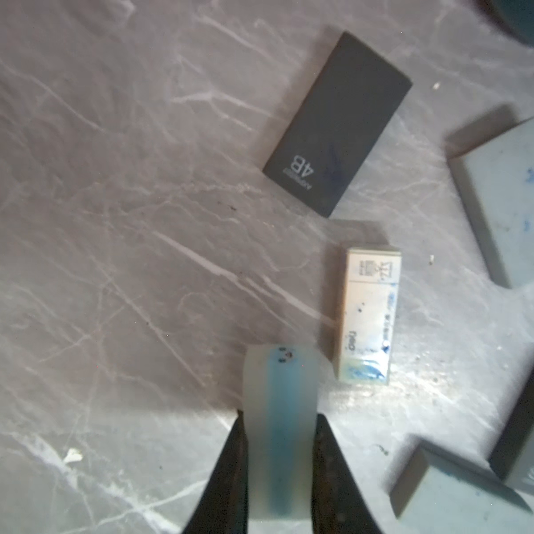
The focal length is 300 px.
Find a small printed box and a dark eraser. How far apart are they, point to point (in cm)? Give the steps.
Small printed box: at (373, 268), depth: about 9.3 cm
Dark eraser: at (358, 91), depth: about 8.7 cm
Offset across the image: about 4.9 cm
Depth offset = 9.3 - 8.7 = 0.6 cm
Distance = sqrt(offset across the image^2 + depth offset^2) = sqrt(4.9^2 + 0.6^2) = 4.9 cm
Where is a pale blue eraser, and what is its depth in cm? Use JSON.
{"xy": [506, 175], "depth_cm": 9.0}
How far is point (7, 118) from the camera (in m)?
0.099
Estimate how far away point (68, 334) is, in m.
0.110
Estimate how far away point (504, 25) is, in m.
0.093
